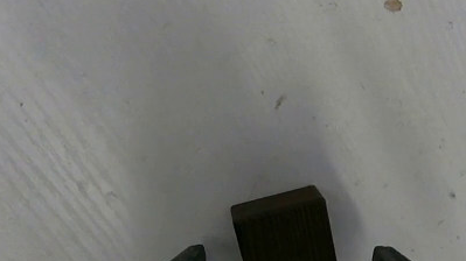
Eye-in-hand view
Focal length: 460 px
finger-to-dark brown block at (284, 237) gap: 11 millimetres
